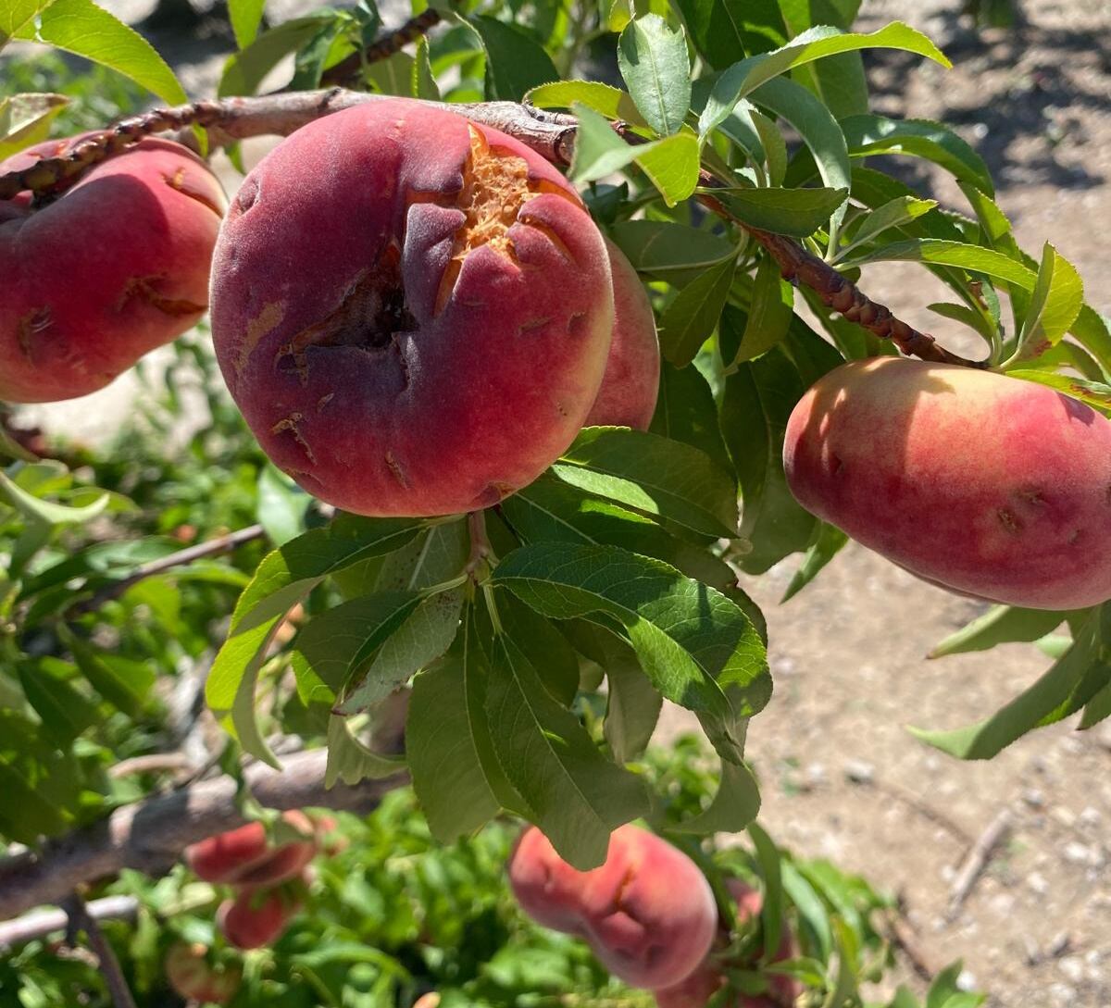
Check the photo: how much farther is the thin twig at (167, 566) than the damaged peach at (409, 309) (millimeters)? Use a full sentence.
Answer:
The additional distance from the camera to the thin twig at (167, 566), beyond the damaged peach at (409, 309), is 258 millimeters.
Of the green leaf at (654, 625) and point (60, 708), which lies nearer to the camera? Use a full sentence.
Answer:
Looking at the green leaf at (654, 625) and point (60, 708), what sits nearer the lens is the green leaf at (654, 625).
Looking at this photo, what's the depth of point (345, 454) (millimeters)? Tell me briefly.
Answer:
The depth of point (345, 454) is 259 millimeters.
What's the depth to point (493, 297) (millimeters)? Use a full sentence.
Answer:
From the viewpoint of this photo, point (493, 297) is 254 millimeters away.
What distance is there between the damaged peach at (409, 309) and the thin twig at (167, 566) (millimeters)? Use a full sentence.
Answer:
The 3D distance between the damaged peach at (409, 309) and the thin twig at (167, 566) comes to 283 millimeters.
